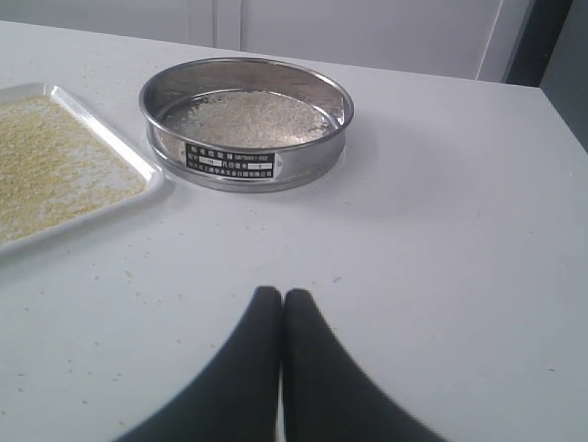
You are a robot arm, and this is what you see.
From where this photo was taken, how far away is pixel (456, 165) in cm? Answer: 49.8 centimetres
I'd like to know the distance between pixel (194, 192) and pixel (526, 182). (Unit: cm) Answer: 31.6 centimetres
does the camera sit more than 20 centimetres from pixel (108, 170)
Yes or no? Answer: yes
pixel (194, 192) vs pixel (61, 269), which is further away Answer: pixel (194, 192)
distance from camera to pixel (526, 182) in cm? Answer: 48.2 centimetres
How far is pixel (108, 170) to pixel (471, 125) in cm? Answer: 39.8 centimetres
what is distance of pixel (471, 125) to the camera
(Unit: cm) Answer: 56.7 centimetres
